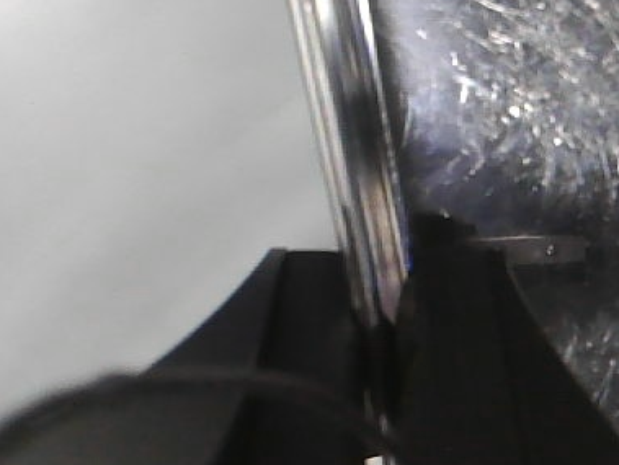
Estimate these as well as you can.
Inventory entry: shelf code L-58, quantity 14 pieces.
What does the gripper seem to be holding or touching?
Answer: A shiny, narrow metallic-looking strip
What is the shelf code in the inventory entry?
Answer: The shelf code is L-58.
Is point (546, 80) in front of point (208, 356), as seen from the camera? Yes or no?
Answer: No.
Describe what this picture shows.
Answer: A blurry close-up shows black gripper fingers around a shiny upright strip, with a plain pale grey area on the left and a dark surface full of bright glints on the right.
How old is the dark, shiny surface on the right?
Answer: The photo can't show how old it is.
Which of the spot at (600, 23) and point (198, 434) is at the front, depth-wise?
Answer: Point (198, 434).
